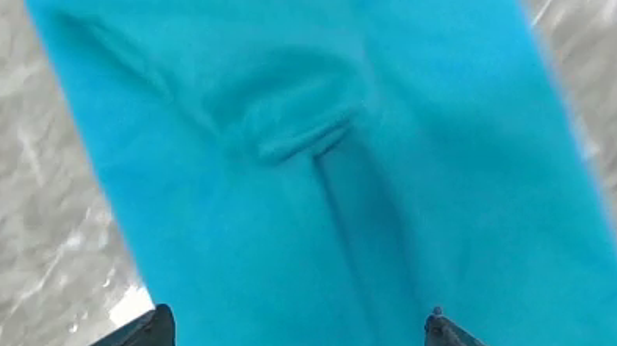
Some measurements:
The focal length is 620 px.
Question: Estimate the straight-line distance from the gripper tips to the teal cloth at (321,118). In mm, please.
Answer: 160

